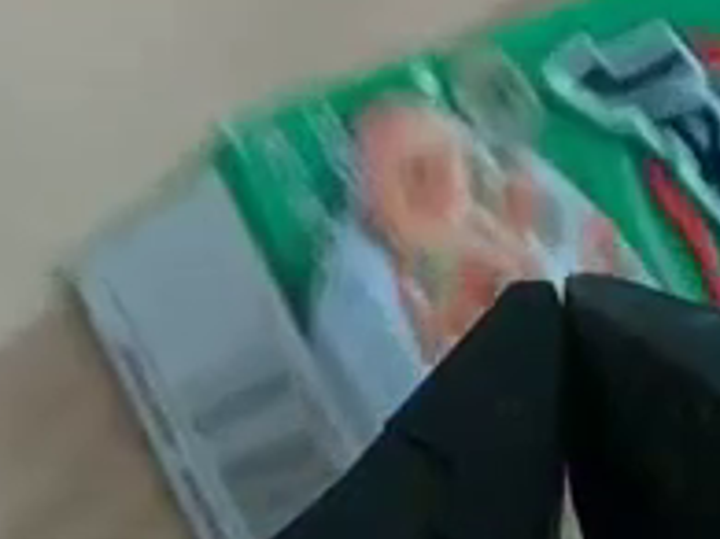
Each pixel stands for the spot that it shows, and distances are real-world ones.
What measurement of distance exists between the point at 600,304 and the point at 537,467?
27 millimetres

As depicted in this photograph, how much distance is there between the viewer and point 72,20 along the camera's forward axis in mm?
160

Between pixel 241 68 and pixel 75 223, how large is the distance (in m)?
0.036

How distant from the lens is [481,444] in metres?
0.071

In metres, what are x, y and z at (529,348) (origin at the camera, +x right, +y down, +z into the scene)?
(0.012, 0.006, 0.087)

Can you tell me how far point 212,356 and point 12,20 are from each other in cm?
5.1

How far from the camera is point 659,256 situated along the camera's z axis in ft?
0.503

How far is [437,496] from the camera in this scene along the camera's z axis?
0.066 m

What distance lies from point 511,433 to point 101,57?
0.105 m

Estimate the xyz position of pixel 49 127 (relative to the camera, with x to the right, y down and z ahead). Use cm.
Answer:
(-3.9, -1.8, 15.4)

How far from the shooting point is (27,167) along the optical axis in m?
0.151

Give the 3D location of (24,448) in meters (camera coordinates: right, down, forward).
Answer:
(-0.037, 0.020, 0.140)

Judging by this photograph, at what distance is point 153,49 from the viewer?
6.50 inches

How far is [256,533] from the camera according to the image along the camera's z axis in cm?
14.5

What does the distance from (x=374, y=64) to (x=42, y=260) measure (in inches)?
2.51

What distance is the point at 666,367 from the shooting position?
77mm

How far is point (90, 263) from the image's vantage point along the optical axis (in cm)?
15.1
